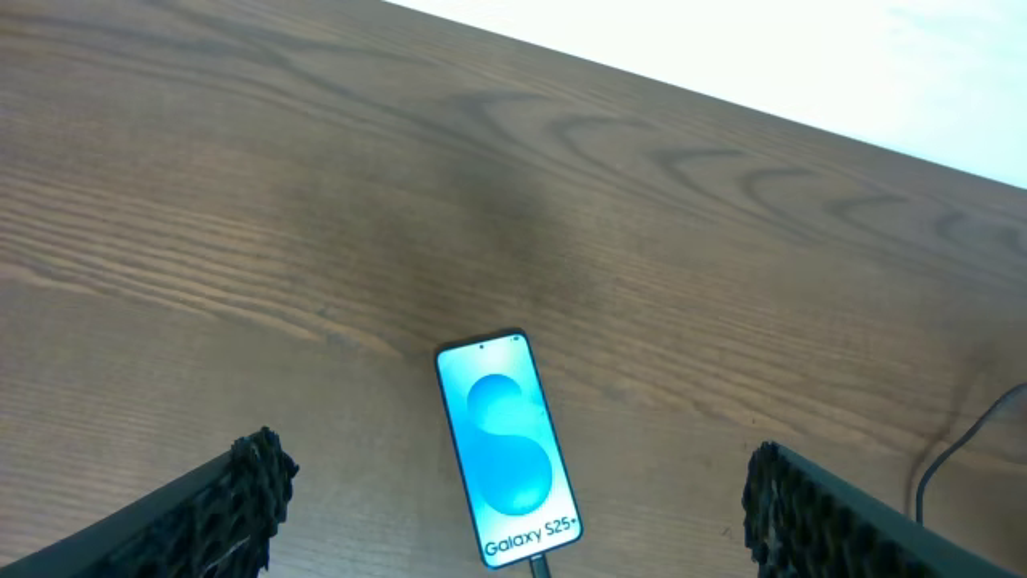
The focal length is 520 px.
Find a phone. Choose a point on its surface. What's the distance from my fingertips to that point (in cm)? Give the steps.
Where the fingertips would meet: at (512, 474), depth ~ 9.5 cm
Phone: at (522, 504), depth ~ 36.9 cm
Ahead = object depth - fingertip depth = 36.9 - 9.5 = 27.4 cm
Right of the fingertips ~ 0.4 cm
Down from the fingertips ~ 11.9 cm
Distance = sqrt(ahead**2 + right**2 + down**2) = sqrt(27.4**2 + 0.4**2 + 11.9**2) = 29.9 cm
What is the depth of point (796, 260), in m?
0.512
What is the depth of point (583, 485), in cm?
39.2
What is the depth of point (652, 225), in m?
0.491
